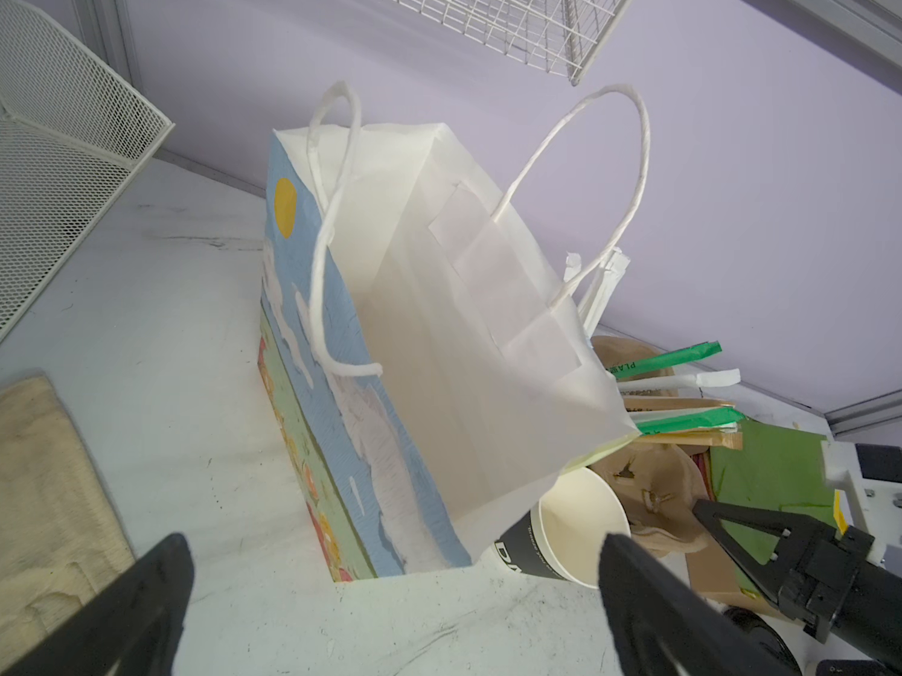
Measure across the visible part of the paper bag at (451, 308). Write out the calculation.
Real span ≈ 22.7 cm
Edges: (442, 568), (457, 139)
Apparent span = √((457 - 442)² + (568 - 139)²) = 429 px
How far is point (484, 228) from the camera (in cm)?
26.0
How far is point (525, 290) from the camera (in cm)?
24.3
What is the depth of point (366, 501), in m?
0.217
